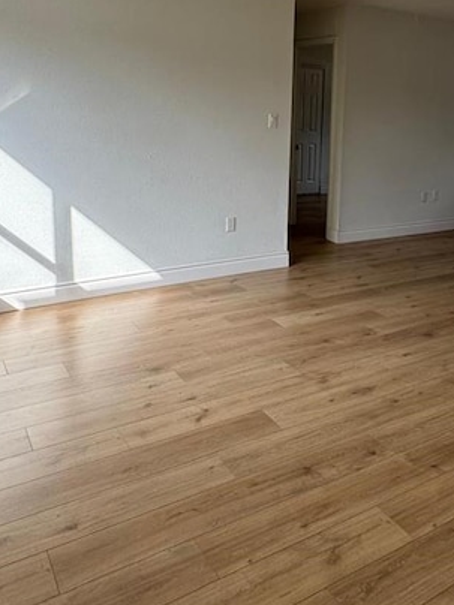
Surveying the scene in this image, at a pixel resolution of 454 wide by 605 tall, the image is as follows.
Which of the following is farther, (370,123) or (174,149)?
(370,123)

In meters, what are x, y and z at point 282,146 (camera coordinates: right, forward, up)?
(0.47, 4.58, 1.33)

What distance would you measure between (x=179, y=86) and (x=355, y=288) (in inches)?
80.6

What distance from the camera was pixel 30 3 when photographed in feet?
11.3

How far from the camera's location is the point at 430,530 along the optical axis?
77.0 inches

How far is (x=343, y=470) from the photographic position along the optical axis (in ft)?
7.46

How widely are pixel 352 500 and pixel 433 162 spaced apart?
190 inches

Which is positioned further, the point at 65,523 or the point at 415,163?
the point at 415,163

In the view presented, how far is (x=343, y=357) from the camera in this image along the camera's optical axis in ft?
10.6

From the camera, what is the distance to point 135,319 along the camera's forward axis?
152 inches

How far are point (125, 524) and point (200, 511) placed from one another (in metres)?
0.24

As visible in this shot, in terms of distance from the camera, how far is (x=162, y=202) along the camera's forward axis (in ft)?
14.0

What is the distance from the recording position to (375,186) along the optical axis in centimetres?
572

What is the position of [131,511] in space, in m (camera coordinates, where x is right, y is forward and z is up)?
(-0.30, 2.15, -0.69)

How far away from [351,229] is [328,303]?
1.94m

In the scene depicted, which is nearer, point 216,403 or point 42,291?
point 216,403

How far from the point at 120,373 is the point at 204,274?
1.65 meters

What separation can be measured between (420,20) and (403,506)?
5.15 metres

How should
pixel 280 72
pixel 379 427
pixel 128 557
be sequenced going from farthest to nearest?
pixel 280 72 > pixel 379 427 > pixel 128 557

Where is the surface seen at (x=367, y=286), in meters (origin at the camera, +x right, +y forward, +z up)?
(1.13, 4.41, 0.14)

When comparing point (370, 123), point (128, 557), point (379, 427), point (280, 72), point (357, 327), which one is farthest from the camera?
point (370, 123)

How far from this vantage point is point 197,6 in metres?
3.90

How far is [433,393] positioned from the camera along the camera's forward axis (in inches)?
110
